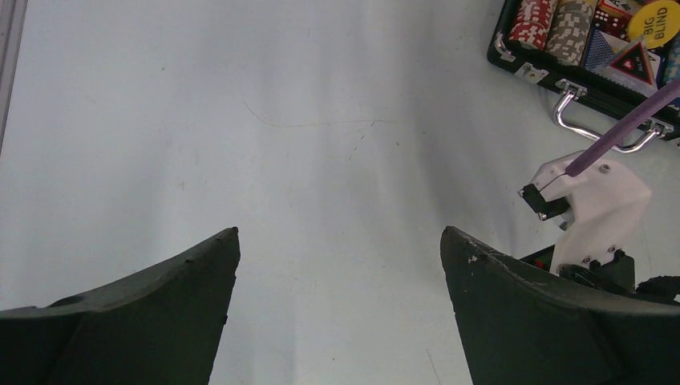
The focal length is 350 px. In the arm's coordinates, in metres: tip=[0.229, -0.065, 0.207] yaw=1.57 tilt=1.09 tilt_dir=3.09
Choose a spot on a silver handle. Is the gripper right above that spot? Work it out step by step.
Silver handle: pixel (572, 90)
Going straight down, the gripper lands at: (321, 256)
Error right in the image ≈ 0.272 m
Error up in the image ≈ 0.176 m
Image right, in the arm's axes = (cos(yaw), sin(yaw)) = (cos(1.57), sin(1.57)) = (0.001, 1.000)
Image up, in the arm's axes = (-sin(yaw), cos(yaw)) = (-1.000, 0.001)
Move = error right × image right + error up × image up = 0.272 × (0.001, 1.000) + 0.176 × (-1.000, 0.001) = (-0.176, 0.272) m
Target = tip + move = (0.229, -0.065) + (-0.176, 0.272) = (0.053, 0.207) m
Length of the move = √((-0.176)² + 0.272²) = 0.324 m
Lined up (within 0.02 m)? 0.324 ≥ 0.02, so no
